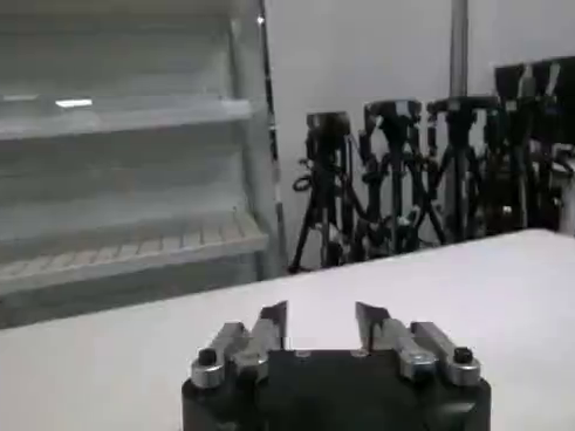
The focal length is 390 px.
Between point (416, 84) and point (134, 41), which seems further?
point (416, 84)

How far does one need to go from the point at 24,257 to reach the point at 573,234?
6.107 ft

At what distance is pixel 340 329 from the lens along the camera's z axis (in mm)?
477

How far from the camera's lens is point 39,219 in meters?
1.288

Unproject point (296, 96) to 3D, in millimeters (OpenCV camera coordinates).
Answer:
(40, -491, 1604)

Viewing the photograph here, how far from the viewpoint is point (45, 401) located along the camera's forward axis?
40.1 cm

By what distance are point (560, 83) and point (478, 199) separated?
732 millimetres

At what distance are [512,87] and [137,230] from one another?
175.4 centimetres

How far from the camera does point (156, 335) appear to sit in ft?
1.663

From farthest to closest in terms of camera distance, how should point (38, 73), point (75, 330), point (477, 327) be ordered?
point (38, 73)
point (75, 330)
point (477, 327)

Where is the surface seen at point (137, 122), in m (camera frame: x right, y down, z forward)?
(-0.370, -0.231, 0.970)

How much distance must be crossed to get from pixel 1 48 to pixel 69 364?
1185mm

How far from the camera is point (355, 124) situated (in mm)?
1703

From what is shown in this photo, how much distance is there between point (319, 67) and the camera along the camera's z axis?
5.281 ft

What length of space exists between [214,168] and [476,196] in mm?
977

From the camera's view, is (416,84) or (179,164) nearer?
(179,164)

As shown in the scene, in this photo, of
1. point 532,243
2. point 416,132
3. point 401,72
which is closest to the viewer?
point 532,243

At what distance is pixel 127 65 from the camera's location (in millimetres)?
1313

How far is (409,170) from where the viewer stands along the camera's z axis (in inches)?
55.56

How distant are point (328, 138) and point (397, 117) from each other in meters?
0.279

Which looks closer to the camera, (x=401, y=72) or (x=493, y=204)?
(x=493, y=204)

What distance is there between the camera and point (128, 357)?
1.520 feet

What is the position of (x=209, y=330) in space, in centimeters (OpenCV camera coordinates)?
(-10.1, 15.0, 50.4)
